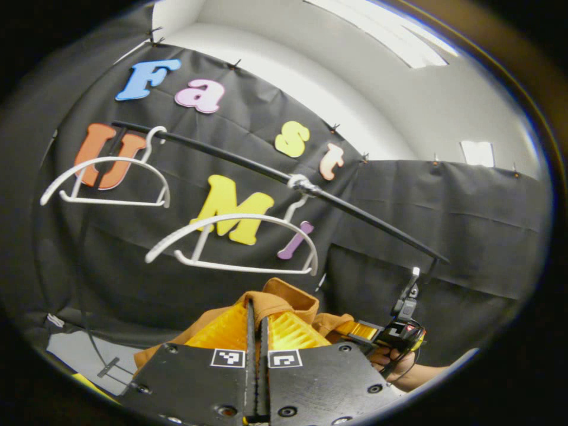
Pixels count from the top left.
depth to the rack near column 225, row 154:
28.7cm
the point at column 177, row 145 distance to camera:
63.1cm
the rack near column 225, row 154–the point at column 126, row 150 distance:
56.4cm
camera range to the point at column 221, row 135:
72.8cm
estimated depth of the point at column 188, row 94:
60.4cm
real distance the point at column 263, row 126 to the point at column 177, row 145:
41.4cm
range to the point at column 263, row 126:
82.0cm
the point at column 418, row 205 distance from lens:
85.7cm
